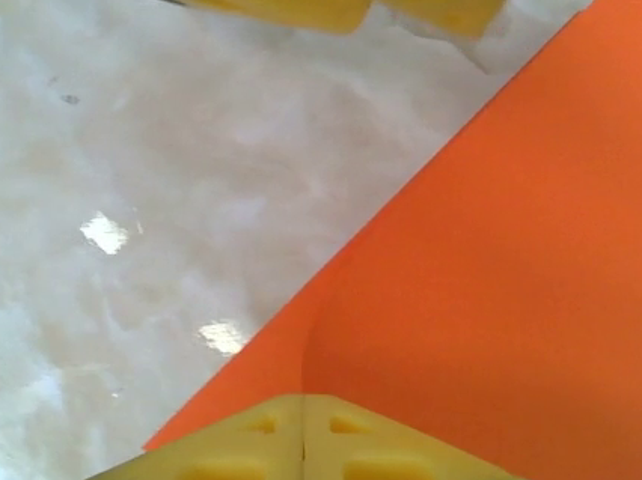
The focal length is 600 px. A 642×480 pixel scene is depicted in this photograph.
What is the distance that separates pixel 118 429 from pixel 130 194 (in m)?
0.066

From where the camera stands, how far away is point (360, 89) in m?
0.187

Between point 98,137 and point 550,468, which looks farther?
point 98,137

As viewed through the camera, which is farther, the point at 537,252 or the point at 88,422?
the point at 88,422

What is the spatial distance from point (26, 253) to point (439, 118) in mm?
130

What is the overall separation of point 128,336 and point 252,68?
0.300 ft

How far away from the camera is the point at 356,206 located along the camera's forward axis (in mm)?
175

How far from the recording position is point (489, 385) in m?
0.121

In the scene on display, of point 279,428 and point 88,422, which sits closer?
point 279,428

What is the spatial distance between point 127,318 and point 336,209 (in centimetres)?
6.6

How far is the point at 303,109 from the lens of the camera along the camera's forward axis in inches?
7.26

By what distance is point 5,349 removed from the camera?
160 mm

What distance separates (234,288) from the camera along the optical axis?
6.55 inches

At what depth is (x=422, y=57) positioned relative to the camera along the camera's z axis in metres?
0.191

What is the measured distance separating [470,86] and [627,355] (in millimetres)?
95

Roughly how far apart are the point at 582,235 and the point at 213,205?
0.326 feet

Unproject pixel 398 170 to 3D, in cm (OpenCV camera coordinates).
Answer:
(2.3, -2.1, 17.8)

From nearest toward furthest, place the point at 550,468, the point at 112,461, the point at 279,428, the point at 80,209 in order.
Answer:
1. the point at 279,428
2. the point at 550,468
3. the point at 112,461
4. the point at 80,209

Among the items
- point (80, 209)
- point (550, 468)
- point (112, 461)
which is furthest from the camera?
point (80, 209)

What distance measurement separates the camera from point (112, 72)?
0.188m

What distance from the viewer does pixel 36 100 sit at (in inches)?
7.25

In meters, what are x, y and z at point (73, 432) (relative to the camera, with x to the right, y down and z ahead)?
(-0.064, 0.050, 0.154)

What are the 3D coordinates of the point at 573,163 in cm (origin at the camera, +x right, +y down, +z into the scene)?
(5.6, -1.7, 13.2)
